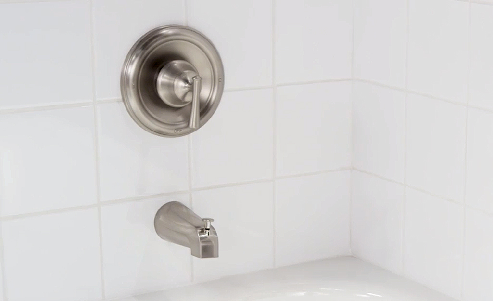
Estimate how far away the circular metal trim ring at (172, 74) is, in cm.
210.5
